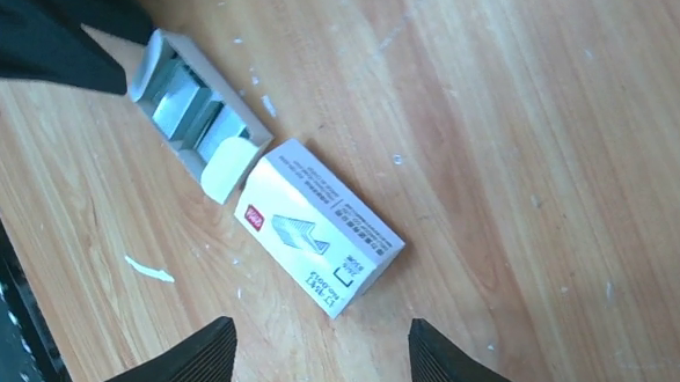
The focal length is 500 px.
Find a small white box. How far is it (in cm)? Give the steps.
Position in the image: (329, 241)
Endpoints: (255, 168), (371, 283)
Apparent span = √((371 − 255)² + (283 − 168)²) = 163 px
Actual span ≈ 5.5 cm
Depth = focal length × actual span ÷ apparent span = 500 × 5.5 ÷ 163 = 16.9 cm
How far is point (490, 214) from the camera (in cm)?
15.4
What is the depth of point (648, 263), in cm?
13.6
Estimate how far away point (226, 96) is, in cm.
18.0
